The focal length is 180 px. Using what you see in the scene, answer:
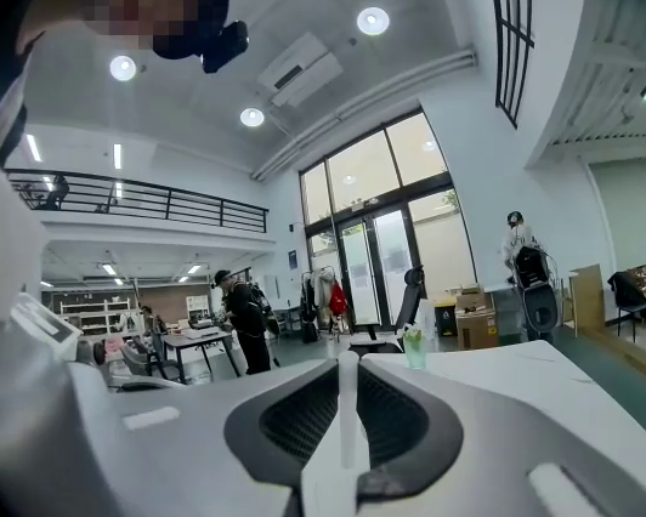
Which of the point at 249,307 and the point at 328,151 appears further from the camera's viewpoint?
the point at 328,151

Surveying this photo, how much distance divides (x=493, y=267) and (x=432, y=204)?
4.946 ft

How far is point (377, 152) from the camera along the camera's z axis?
11.893ft

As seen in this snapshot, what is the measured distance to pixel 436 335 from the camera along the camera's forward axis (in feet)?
8.24

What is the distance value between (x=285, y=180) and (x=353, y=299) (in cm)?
372.7

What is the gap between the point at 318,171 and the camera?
15.590 feet

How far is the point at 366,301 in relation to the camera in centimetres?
372.4

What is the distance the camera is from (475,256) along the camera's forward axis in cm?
222.7

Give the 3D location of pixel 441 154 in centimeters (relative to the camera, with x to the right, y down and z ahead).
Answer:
(209.6, -195.4, 270.5)

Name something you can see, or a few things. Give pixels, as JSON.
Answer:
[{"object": "thin white straw", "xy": [346, 402]}]

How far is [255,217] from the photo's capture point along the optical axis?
16.989 ft

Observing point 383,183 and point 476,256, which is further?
point 383,183

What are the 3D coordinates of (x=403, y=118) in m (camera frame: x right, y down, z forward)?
(1.629, -3.064, 3.190)

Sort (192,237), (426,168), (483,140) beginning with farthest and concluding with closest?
(192,237)
(426,168)
(483,140)

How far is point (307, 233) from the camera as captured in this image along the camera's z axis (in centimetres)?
480.1

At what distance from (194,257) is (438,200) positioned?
6.56 m

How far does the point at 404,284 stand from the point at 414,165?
232.6 centimetres

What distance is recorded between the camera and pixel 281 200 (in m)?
5.10
